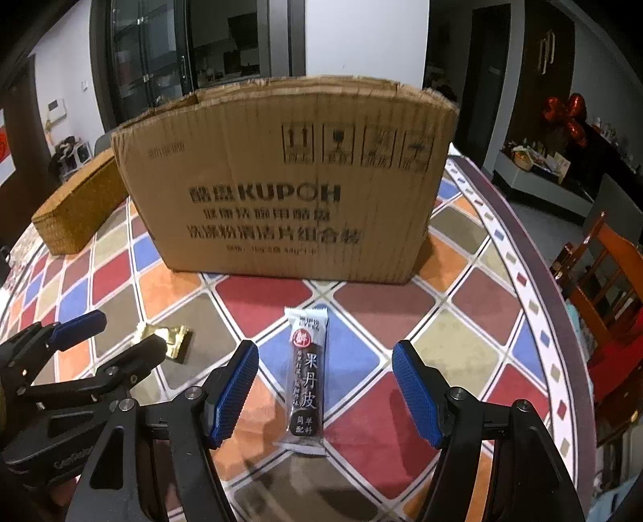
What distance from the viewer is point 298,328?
0.165 metres

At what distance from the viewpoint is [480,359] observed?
0.162 metres

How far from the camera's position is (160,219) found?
0.537 feet

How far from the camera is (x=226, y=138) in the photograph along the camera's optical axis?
0.116m

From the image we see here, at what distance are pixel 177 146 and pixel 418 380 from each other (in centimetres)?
17.7

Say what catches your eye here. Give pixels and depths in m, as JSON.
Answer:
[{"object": "box", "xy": [289, 181], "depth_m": 0.138}, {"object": "dark bar", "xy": [306, 380], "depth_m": 0.143}]

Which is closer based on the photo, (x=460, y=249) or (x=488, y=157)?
(x=460, y=249)

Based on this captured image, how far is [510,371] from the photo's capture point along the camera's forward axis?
151 millimetres

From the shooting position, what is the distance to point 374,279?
204 millimetres

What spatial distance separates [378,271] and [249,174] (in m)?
0.122

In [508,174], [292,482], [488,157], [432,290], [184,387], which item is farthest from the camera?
[488,157]

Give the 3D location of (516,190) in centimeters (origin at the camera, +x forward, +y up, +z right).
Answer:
(163.0, 76.7, 170.4)

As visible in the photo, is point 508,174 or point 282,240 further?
point 508,174

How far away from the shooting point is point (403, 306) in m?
0.196

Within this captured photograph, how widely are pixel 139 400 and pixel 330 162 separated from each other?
0.716 ft

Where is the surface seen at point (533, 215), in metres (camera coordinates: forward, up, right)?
(1.633, 0.565, 1.912)

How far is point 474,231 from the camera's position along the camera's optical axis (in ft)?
0.868

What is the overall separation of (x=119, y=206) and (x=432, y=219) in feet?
1.690
